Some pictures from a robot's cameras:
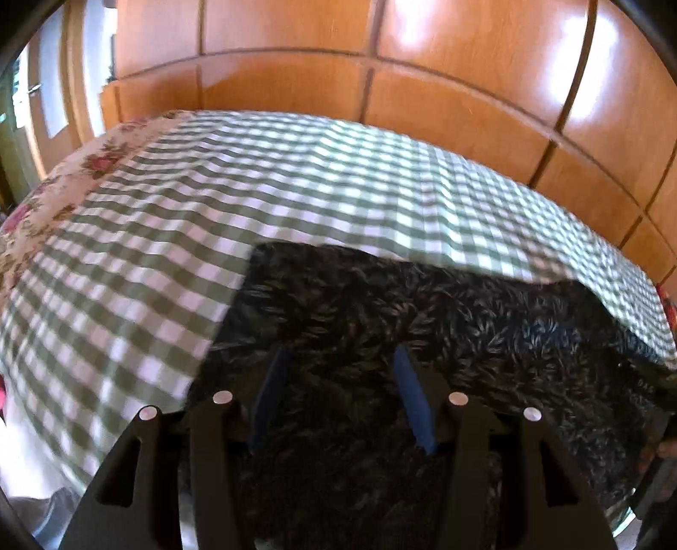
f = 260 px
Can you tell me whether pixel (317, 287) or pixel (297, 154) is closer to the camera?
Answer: Pixel (317, 287).
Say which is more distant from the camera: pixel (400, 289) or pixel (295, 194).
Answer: Pixel (295, 194).
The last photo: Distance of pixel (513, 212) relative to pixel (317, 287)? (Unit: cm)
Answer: 30.8 centimeters.
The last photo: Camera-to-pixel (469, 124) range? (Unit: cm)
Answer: 38.8 centimeters.
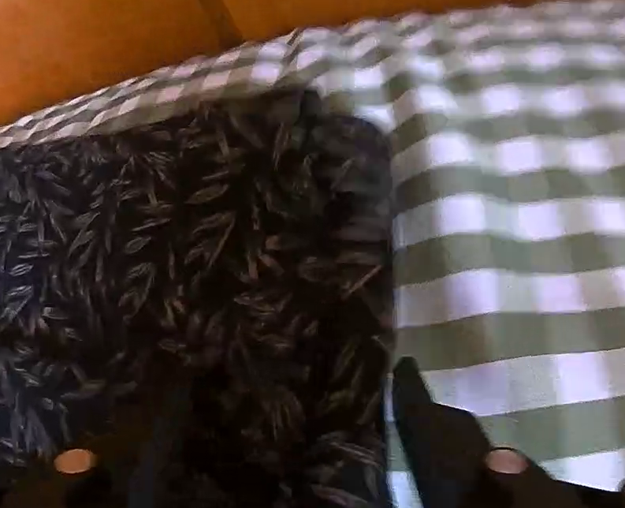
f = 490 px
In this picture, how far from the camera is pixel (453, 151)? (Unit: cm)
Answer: 18.8 centimeters.
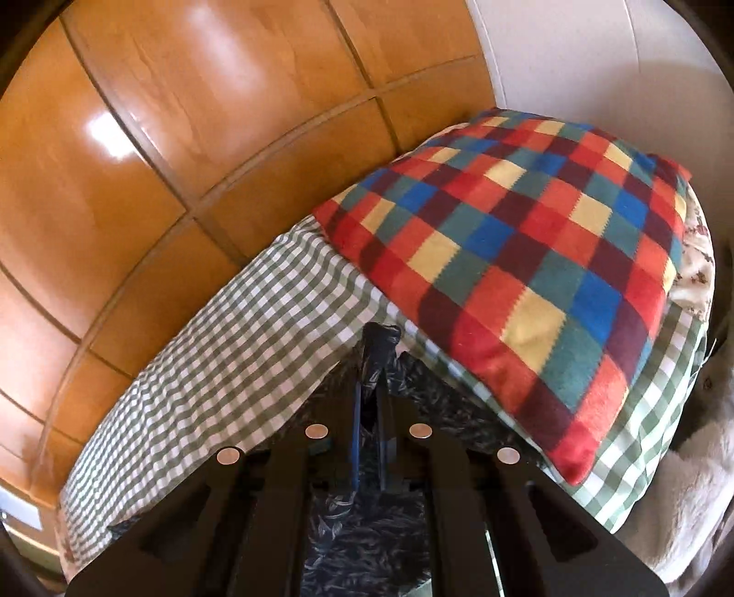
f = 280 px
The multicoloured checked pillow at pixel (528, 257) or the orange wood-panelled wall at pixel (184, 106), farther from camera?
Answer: The orange wood-panelled wall.
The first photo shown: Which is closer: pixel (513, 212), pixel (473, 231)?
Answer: Pixel (473, 231).
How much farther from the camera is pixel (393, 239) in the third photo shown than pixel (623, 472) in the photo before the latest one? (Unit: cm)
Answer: 18.1 centimeters.
